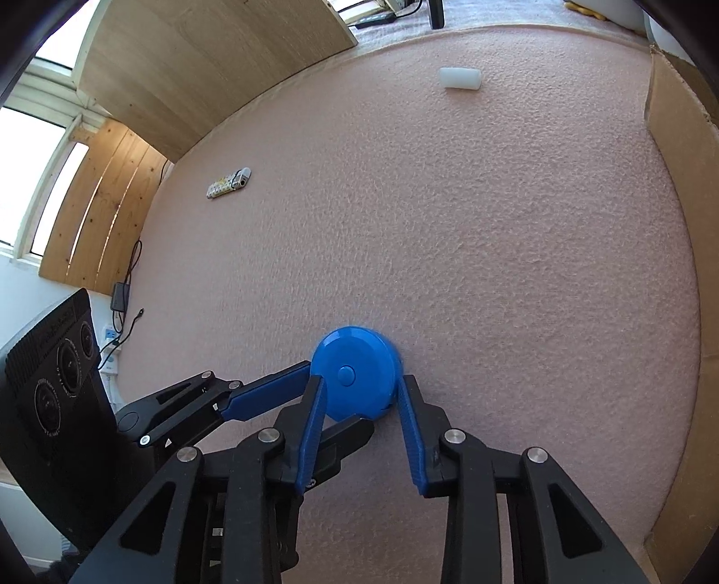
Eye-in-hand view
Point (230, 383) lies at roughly 142 millimetres from the camera.
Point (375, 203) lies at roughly 162 millimetres from the camera.
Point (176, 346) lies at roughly 272 millimetres from the camera.
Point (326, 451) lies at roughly 102 millimetres from the camera.
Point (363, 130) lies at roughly 182 millimetres from the camera.
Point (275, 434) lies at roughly 78 millimetres from the camera.
